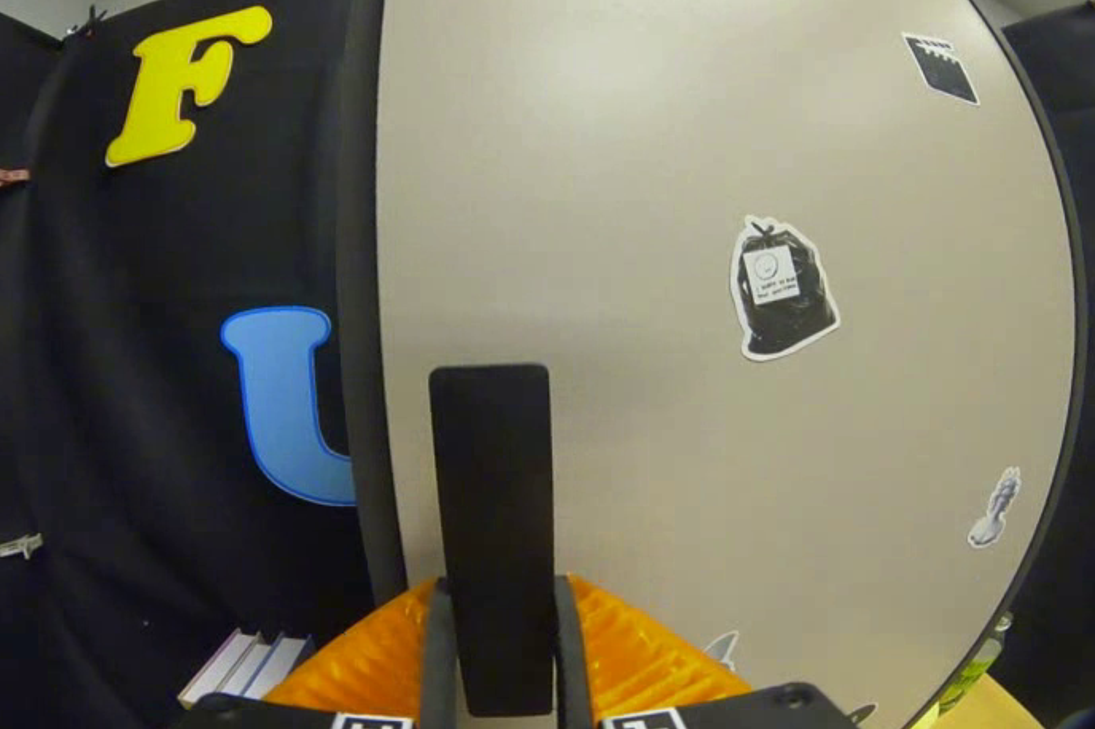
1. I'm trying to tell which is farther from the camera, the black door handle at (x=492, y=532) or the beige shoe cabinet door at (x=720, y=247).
It would be the beige shoe cabinet door.
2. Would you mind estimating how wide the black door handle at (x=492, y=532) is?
That'd be about 3.0 centimeters.
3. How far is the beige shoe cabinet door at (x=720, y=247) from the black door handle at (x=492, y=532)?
About 12.0 centimeters apart.
